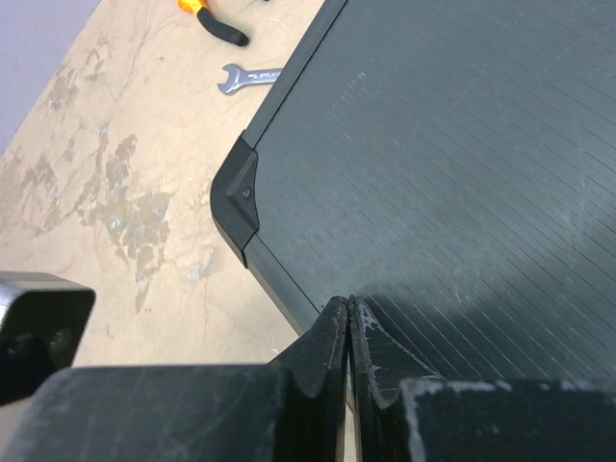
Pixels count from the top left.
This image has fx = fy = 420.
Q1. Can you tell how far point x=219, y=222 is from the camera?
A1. Close to 19.7 centimeters.

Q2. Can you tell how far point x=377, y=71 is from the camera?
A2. Close to 14.9 centimeters.

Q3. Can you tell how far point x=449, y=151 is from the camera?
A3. Close to 13.0 centimeters.

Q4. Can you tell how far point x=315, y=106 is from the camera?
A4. Close to 16.6 centimeters.

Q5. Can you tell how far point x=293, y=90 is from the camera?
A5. Close to 17.3 centimeters.

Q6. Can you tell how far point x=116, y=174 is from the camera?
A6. Close to 44.7 centimeters.

